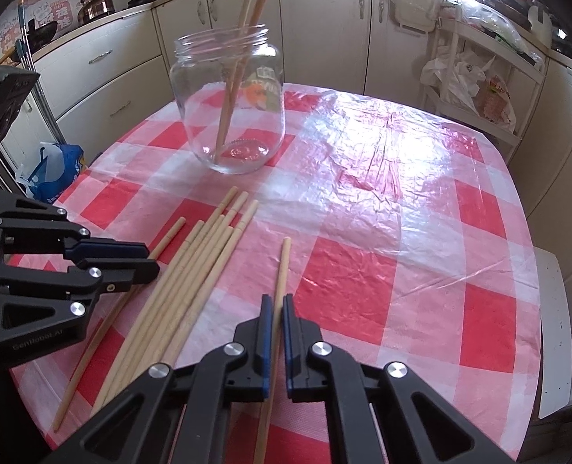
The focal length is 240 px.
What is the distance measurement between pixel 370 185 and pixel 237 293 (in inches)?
5.14

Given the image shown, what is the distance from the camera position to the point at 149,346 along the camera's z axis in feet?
0.36

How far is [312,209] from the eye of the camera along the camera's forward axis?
169mm

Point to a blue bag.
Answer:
[52, 167]

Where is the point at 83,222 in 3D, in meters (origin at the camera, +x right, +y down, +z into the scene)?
(-0.193, -0.012, 0.170)

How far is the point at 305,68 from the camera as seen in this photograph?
0.89 m

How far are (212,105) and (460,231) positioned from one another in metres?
0.20

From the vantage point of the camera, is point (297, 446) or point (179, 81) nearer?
point (297, 446)

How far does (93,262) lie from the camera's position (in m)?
0.10

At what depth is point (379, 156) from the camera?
0.677 feet

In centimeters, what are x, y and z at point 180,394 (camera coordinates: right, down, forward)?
(-3.4, 5.2, 5.8)

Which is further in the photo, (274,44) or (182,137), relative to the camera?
(274,44)

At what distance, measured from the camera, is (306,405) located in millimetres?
94

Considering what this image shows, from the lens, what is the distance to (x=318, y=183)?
7.32 inches

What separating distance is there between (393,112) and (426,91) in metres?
0.64

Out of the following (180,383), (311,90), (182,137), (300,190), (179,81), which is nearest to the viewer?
(180,383)

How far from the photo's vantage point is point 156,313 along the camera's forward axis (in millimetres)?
123

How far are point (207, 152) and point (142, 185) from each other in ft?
0.26
